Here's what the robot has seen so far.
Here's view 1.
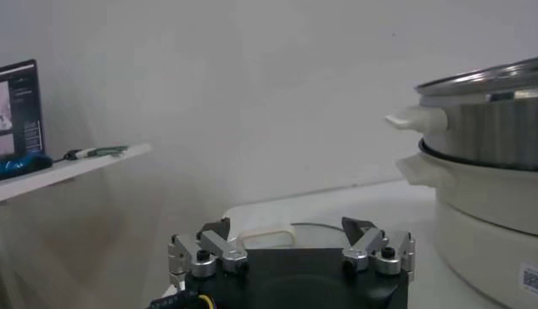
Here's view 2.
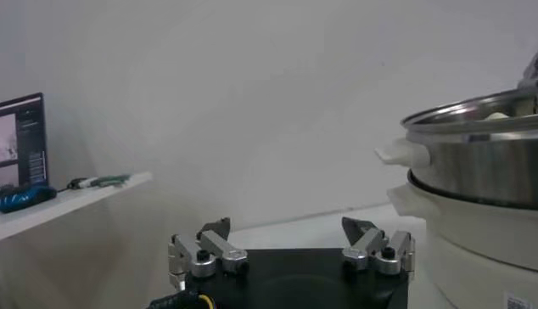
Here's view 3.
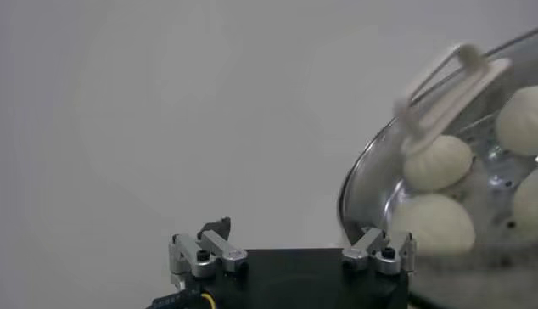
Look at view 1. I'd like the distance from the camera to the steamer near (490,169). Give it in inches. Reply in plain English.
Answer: Estimated at 8.7in.
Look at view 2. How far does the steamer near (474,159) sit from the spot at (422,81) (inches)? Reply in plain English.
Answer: It comes to 18.1in.
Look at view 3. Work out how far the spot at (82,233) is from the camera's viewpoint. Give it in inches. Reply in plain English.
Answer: Estimated at 23.2in.
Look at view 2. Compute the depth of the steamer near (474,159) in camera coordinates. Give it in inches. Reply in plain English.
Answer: About 9.1in.
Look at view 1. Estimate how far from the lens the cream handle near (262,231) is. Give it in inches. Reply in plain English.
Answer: I'd estimate 15.5in.
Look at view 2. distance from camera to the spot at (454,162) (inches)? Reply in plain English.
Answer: Its depth is about 9.8in.
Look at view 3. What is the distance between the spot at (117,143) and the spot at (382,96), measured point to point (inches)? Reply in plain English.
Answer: roughly 22.2in
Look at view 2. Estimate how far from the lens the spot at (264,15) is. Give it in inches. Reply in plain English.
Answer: Close to 25.9in.
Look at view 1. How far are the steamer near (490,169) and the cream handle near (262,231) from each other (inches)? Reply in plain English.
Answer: I get 10.8in.
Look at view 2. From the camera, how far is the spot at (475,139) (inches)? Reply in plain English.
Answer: I'd estimate 8.9in.
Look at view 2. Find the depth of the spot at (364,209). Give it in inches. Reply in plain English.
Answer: Estimated at 26.4in.
